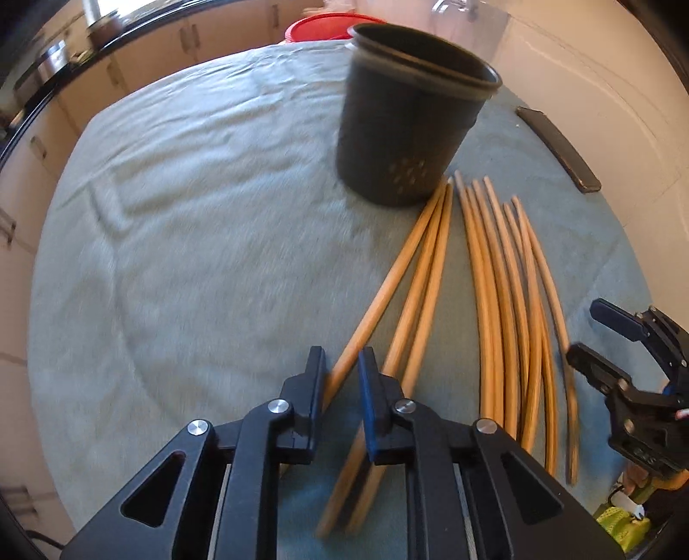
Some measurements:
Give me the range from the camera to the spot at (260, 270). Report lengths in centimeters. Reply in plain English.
From the lens, the spot at (260, 270) is about 13.5 cm away.

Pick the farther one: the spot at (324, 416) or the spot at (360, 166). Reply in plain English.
From the camera's viewpoint, the farther of the spot at (324, 416) and the spot at (360, 166) is the spot at (360, 166).

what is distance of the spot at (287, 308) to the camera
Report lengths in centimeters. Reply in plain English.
The spot at (287, 308) has a depth from the camera of 12.9 cm.

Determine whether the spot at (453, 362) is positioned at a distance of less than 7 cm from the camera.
no

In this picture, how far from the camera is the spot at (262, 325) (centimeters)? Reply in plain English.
From where the picture was taken, the spot at (262, 325) is about 12.5 cm away.

